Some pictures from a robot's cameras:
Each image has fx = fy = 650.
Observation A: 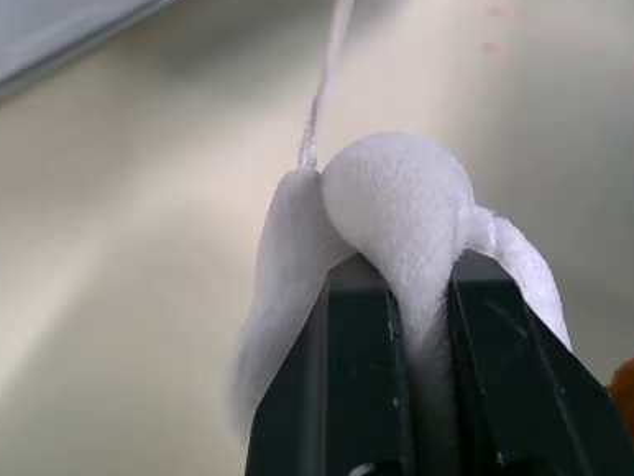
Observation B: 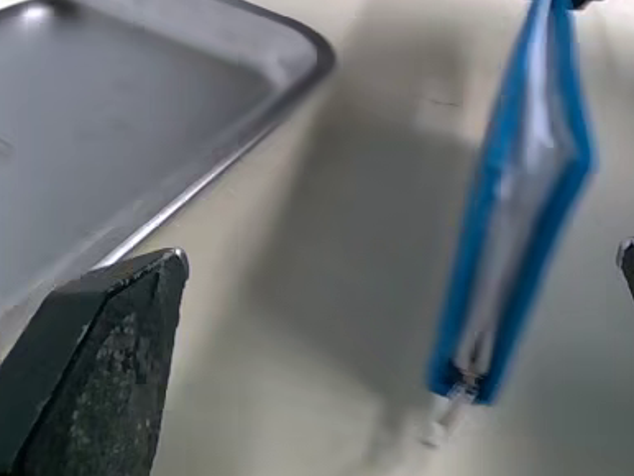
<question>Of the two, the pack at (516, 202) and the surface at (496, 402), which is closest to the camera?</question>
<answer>pack at (516, 202)</answer>
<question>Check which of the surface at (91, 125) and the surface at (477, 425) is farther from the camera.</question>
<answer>surface at (91, 125)</answer>
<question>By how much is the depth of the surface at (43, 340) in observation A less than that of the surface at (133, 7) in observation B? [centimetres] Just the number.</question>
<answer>21.2</answer>
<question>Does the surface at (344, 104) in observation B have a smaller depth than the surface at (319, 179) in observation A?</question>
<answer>No</answer>
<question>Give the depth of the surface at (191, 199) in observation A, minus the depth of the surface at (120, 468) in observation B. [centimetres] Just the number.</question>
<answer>11.4</answer>
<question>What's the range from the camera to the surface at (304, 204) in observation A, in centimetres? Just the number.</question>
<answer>9.7</answer>
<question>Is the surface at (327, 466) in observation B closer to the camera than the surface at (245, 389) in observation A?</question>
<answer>No</answer>
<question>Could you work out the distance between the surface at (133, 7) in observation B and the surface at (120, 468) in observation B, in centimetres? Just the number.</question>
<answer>34.2</answer>
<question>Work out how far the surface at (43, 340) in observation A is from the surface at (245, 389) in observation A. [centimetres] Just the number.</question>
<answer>8.2</answer>
